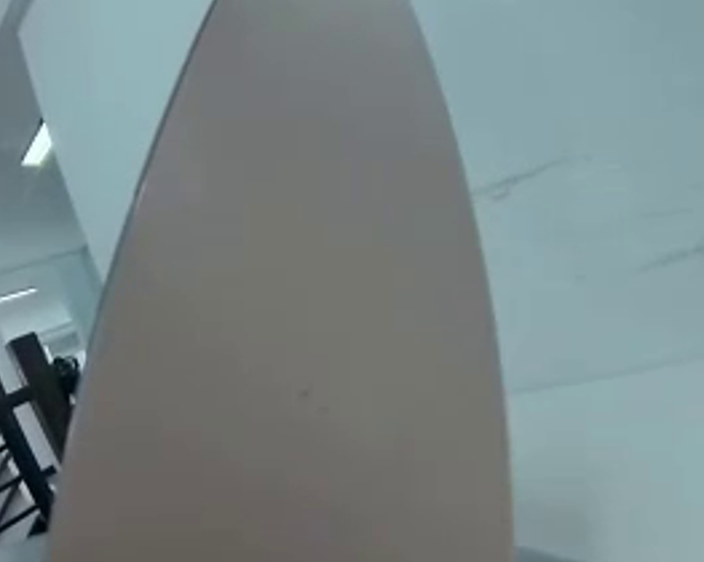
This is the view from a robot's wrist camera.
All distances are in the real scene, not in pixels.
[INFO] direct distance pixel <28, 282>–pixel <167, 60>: 4791 millimetres
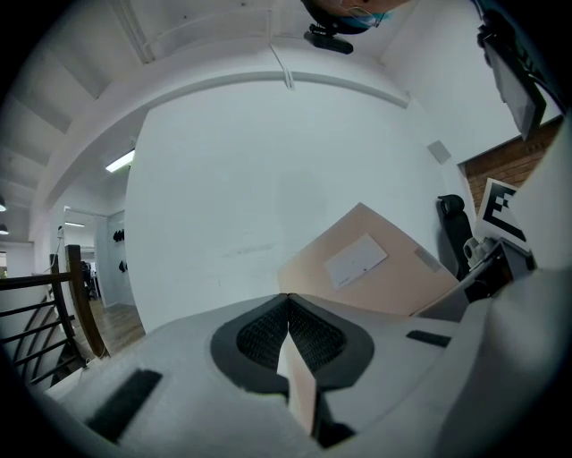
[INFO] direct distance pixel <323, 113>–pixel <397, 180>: 603 millimetres
